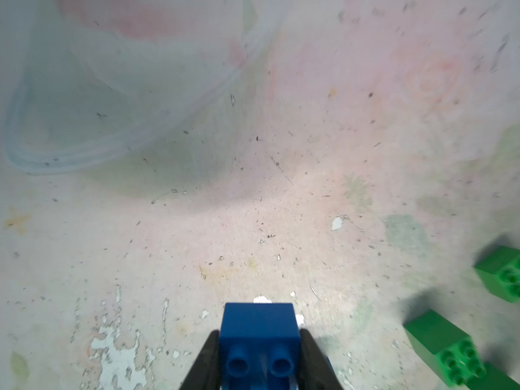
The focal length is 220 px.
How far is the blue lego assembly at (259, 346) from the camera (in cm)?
8.1
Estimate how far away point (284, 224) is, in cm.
19.2
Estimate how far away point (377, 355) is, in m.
0.209
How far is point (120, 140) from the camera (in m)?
0.182
